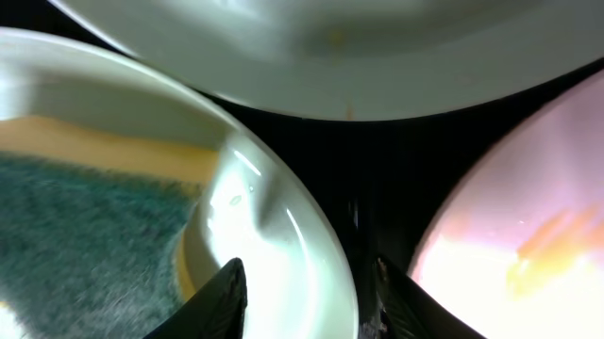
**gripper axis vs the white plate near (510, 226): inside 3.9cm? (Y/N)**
N

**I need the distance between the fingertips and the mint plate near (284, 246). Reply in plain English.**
Estimated at 1.8cm.

